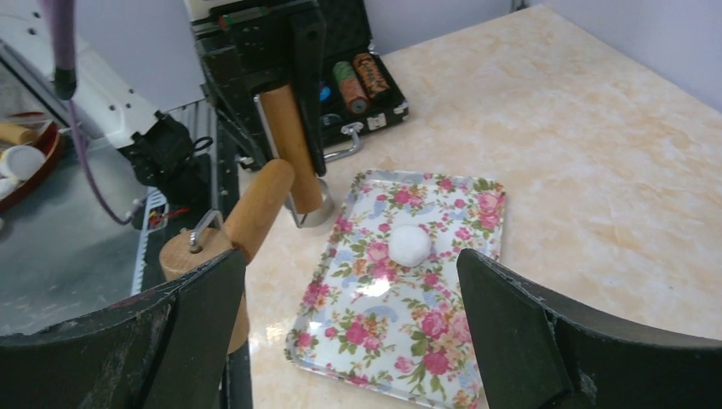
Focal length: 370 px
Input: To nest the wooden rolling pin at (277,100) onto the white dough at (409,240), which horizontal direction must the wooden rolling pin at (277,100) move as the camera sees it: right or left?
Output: right
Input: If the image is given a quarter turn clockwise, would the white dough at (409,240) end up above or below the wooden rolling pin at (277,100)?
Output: below
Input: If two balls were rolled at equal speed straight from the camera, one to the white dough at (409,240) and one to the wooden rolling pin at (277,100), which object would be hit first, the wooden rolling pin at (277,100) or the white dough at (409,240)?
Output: the wooden rolling pin
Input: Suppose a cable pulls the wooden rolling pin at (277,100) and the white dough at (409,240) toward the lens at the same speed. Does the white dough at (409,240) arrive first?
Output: no
